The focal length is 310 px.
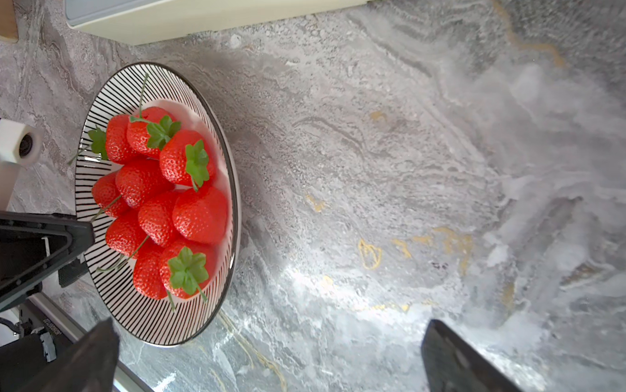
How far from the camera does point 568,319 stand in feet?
0.526

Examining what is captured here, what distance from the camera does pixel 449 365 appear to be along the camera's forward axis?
0.294 ft

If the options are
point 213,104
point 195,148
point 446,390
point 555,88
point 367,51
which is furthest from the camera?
point 213,104

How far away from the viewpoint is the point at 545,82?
5.94 inches

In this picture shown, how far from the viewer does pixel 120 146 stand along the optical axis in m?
0.227

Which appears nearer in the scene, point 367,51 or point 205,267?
point 367,51

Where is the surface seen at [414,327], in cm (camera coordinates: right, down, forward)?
(5.3, 6.6, 18.9)

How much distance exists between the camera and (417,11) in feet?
0.549

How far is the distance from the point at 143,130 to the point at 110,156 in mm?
49

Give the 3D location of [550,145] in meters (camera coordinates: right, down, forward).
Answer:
(0.103, -0.022, 0.153)

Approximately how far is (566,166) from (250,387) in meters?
0.237

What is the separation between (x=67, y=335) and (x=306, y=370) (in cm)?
36.4

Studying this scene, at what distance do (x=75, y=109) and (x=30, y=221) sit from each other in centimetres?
20.9

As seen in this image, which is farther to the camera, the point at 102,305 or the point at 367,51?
the point at 102,305

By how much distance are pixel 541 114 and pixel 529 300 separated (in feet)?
0.260

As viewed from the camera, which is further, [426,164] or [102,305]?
[102,305]

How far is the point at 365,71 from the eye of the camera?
182 millimetres

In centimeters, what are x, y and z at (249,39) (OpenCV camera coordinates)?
(-4.7, -10.7, 21.3)

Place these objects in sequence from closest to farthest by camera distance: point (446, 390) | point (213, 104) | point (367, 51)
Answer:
1. point (446, 390)
2. point (367, 51)
3. point (213, 104)

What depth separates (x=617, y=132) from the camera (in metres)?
0.144

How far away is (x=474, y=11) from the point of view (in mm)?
157

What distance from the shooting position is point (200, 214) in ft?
0.674

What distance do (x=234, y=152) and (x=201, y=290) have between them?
95mm
